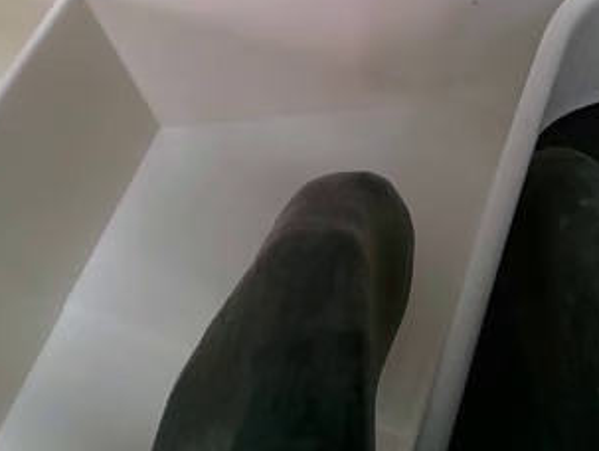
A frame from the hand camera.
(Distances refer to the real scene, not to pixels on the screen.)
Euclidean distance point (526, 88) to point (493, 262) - 22 millimeters
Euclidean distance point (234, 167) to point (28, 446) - 50 millimeters
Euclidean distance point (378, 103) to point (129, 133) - 42 millimeters
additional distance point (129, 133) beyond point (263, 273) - 63 millimeters
